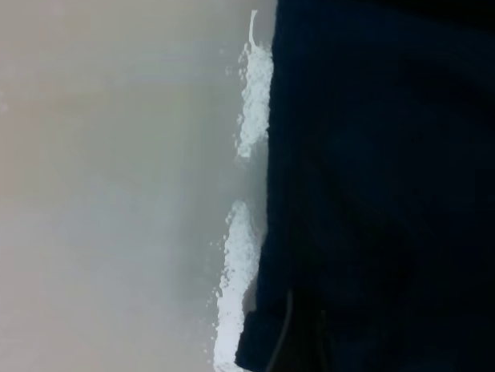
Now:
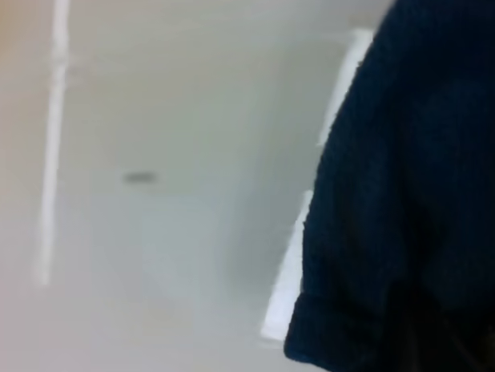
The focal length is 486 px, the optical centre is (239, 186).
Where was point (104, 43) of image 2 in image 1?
out of view
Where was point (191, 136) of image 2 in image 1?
out of view
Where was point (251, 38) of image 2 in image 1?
out of view
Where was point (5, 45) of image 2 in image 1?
out of view
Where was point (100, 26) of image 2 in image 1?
out of view
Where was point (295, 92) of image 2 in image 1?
out of view
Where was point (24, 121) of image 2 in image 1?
out of view
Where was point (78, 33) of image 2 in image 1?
out of view
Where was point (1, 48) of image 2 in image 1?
out of view
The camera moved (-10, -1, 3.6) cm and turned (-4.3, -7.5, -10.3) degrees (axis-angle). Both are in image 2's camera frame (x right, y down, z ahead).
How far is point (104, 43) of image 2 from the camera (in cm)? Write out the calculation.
Same point in image 1: out of view, so can't triangulate
Depth ~ 13.0 cm
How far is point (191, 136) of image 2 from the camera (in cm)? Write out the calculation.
Same point in image 1: out of view, so can't triangulate
Depth ~ 13.3 cm
